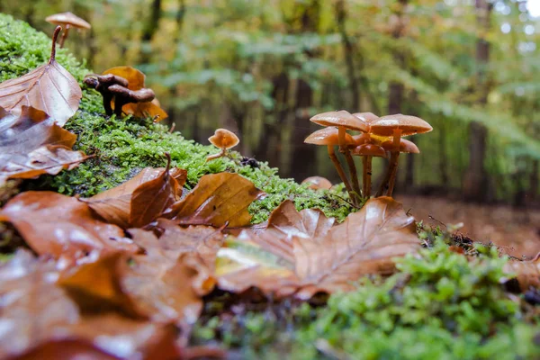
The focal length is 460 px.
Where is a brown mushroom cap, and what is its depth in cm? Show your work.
Pixel: (400, 124)
Edge pixels: (371, 125), (430, 125)
Span in pixels = 430 - 371 = 59 px
Actual span ~ 2.8 cm
Depth = focal length * actual span / span in pixels = 460 * 2.8 / 59 = 21.8 cm
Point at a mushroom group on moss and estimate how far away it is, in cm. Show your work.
Pixel: (366, 145)
Edge pixels: (304, 141), (430, 130)
Span in pixels = sqrt((430 - 304)**2 + (141 - 130)**2) = 126 px
Actual span ~ 6.5 cm
Depth = focal length * actual span / span in pixels = 460 * 6.5 / 126 = 23.7 cm
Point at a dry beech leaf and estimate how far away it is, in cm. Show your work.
Pixel: (320, 255)
Edge pixels: (218, 278), (414, 231)
Span in pixels = sqrt((414 - 218)**2 + (278 - 231)**2) = 202 px
Actual span ~ 6.9 cm
Depth = focal length * actual span / span in pixels = 460 * 6.9 / 202 = 15.7 cm
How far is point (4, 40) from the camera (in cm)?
27.4
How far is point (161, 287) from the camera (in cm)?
13.8
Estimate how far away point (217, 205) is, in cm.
19.7
